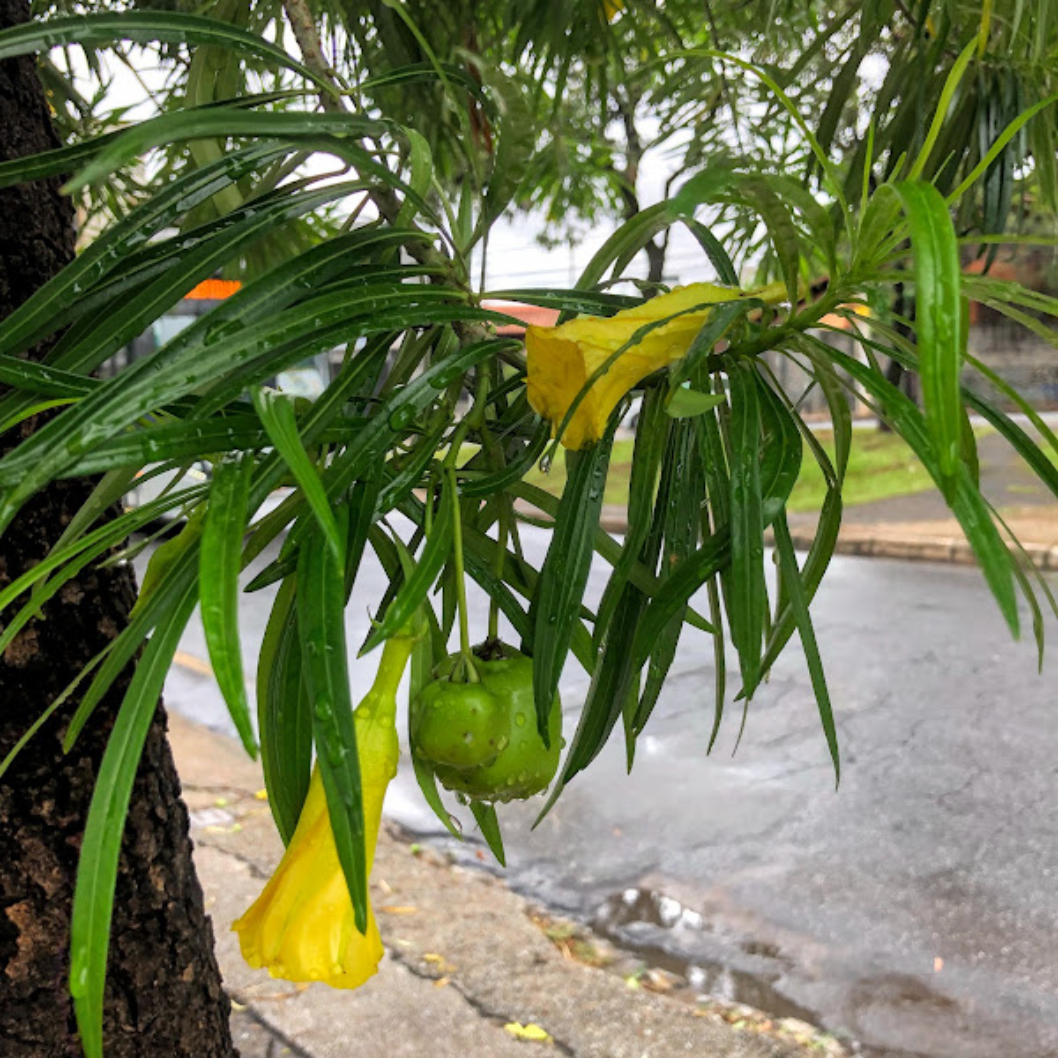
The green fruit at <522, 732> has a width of 3.3 centimetres.
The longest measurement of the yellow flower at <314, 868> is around 7.5 centimetres.
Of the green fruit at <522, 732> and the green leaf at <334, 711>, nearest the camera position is the green leaf.
